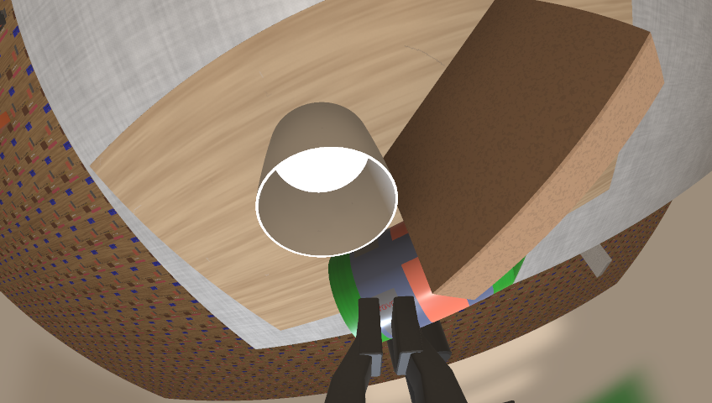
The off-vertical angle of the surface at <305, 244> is 1°.
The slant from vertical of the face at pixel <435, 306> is 72°.
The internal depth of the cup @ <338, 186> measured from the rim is 0.05 m.
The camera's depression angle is 49°.
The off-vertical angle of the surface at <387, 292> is 38°.
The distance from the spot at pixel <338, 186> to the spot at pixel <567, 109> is 0.12 m.
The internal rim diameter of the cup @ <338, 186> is 0.05 m.
